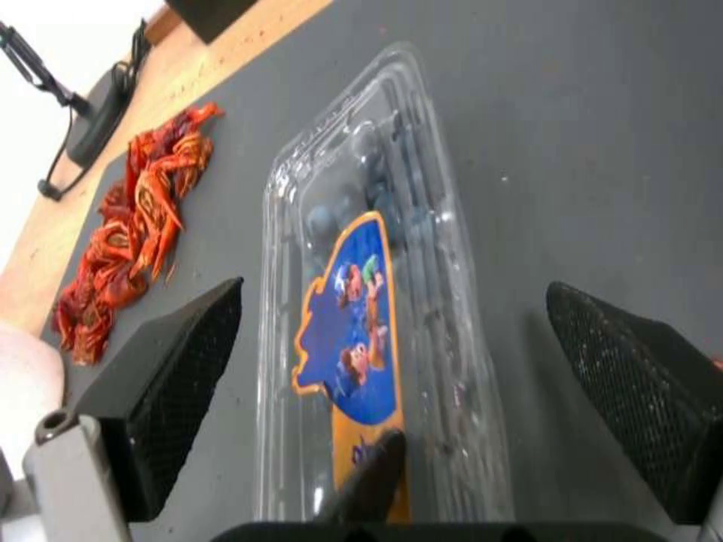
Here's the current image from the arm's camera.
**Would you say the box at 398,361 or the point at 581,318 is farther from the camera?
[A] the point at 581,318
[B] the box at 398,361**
B

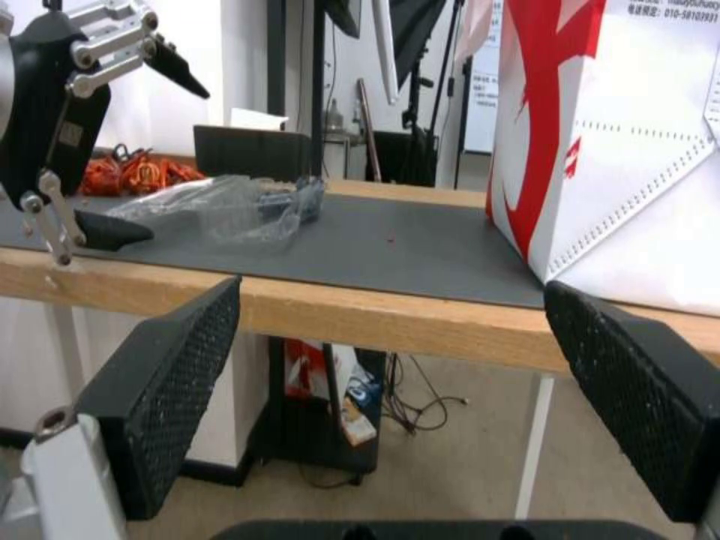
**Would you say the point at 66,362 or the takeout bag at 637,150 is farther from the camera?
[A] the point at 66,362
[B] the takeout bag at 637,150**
A

